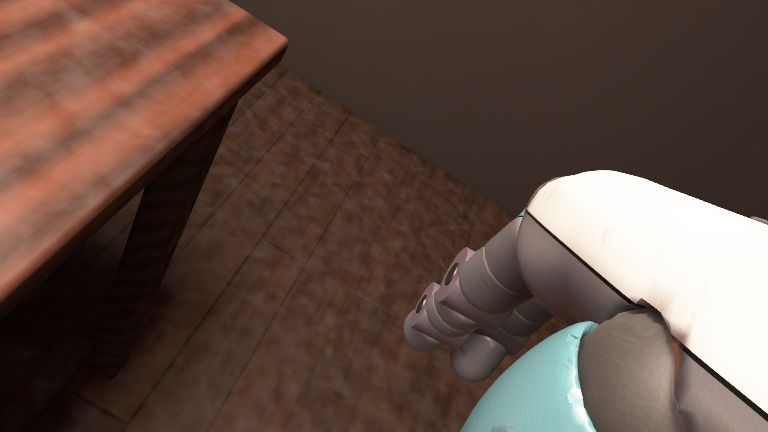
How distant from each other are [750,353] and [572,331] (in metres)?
0.03

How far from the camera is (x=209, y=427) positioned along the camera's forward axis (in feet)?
3.85

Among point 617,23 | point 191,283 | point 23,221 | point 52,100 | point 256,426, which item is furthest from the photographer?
point 617,23

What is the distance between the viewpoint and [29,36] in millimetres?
568

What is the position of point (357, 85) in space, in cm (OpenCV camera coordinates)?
(-8.9, -43.8, 205.4)

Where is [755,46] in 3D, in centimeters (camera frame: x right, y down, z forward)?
(100.7, -45.9, 165.7)

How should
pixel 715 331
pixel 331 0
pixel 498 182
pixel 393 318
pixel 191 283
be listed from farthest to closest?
1. pixel 498 182
2. pixel 331 0
3. pixel 393 318
4. pixel 191 283
5. pixel 715 331

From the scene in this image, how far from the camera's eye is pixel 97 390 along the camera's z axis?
111.9 centimetres

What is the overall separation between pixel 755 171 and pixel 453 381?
1.14 m

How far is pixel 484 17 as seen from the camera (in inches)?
71.25

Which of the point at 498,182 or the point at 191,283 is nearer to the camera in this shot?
the point at 191,283

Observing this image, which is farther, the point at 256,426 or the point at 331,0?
the point at 331,0

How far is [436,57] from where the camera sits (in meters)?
1.92

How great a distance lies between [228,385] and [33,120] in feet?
2.80

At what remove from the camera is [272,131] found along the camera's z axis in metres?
1.84

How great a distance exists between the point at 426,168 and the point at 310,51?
55.2 cm

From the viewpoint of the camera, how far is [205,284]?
4.520ft

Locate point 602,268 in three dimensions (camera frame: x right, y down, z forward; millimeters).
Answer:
(39, 9, 109)

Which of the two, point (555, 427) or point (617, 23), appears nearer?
point (555, 427)

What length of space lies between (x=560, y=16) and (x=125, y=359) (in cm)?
143.1

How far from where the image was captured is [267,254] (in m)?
1.52

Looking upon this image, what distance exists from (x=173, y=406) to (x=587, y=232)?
3.912 feet

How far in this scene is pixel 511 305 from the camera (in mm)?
190
